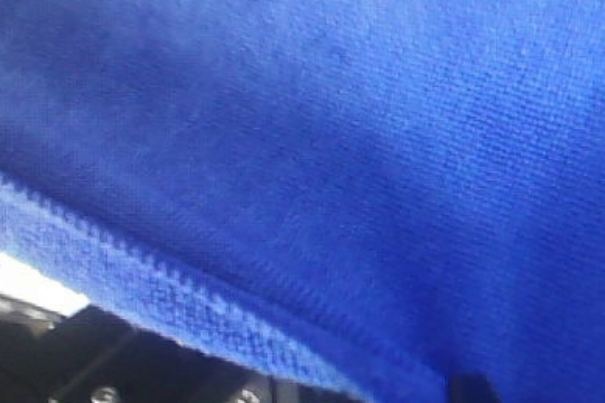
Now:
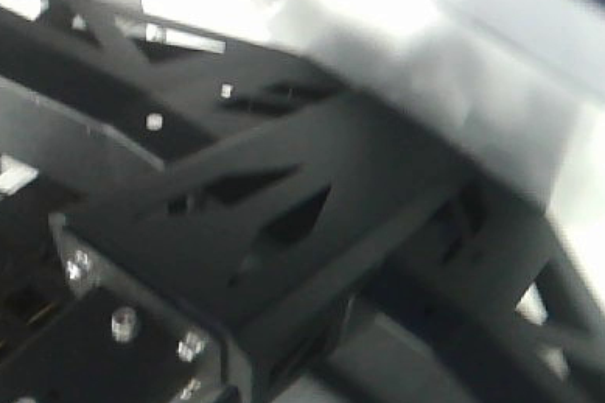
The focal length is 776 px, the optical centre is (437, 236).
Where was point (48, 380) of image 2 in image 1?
[124, 379]
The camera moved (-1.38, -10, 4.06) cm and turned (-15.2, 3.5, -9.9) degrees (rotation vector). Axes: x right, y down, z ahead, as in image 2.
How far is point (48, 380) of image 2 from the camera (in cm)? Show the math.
In image 1: (124, 379)
Lens distortion: small
Corrected for the turn = (124, 379) rotated by (15.2, -3.5, 9.9) degrees = (66, 112)
Shift in y = 112 - 380 = -268 px
Pixels from centre = 112 - 236 = -124 px
Depth = (focal length · move down - pixels from centre · move ahead) / shift = (776 · (-10) - (-124) · 4.06) / (-268) = (-7760 - (-503.44)) / (-268) = -7256.56 / (-268) = 27.1 cm
